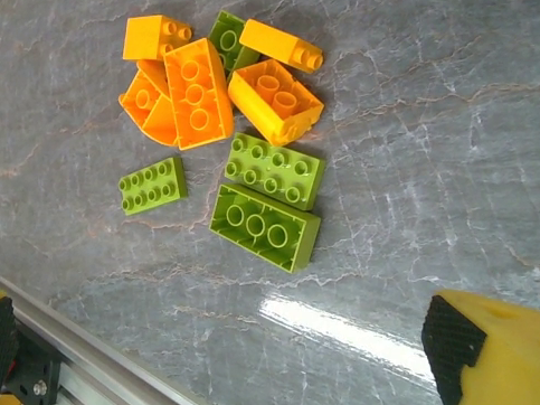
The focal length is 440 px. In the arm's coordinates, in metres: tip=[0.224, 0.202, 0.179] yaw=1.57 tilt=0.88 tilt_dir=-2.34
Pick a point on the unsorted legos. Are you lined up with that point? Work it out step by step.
Unsorted legos: at (212, 139)
Where the gripper would land if it went straight down: (435, 242)
Gap right in the picture ≈ -0.106 m
Gap up in the picture ≈ 0.056 m
Picture right, in the arm's axes = (cos(yaw), sin(yaw)) = (cos(1.57), sin(1.57)) = (0.001, 1.000)
Picture up, in the arm's axes = (-sin(yaw), cos(yaw)) = (-1.000, 0.001)
Move = gap right × picture right + gap up × picture up = -0.106 × (0.001, 1.000) + 0.056 × (-1.000, 0.001) = (-0.056, -0.106) m
New position = tip + move = (0.224, 0.202) + (-0.056, -0.106) = (0.168, 0.096) m
Distance to move = √((-0.056)² + (-0.106)²) = 0.120 m
Lined up (within 0.02 m)? 0.120 ≥ 0.02, so no
